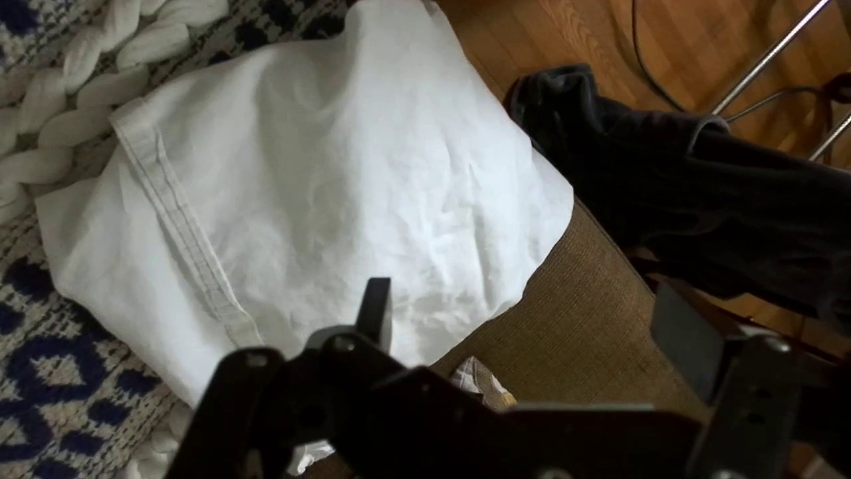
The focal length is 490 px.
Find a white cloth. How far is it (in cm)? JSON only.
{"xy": [319, 167], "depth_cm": 22.5}
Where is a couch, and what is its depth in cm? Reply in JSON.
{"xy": [572, 319], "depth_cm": 48.1}
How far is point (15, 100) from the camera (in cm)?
20.9
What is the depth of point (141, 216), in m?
0.207
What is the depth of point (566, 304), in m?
0.475
